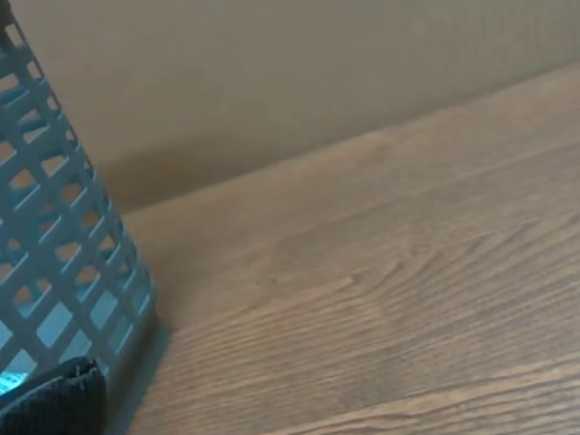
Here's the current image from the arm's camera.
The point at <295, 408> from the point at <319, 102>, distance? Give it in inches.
Approx. 15 inches
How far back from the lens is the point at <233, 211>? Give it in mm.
Approx. 604 millimetres
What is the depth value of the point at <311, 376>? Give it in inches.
Approx. 14 inches
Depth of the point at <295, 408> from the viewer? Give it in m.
Approx. 0.33 metres
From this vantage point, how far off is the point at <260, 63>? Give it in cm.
Approx. 62 centimetres
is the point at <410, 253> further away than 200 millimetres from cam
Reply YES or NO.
YES
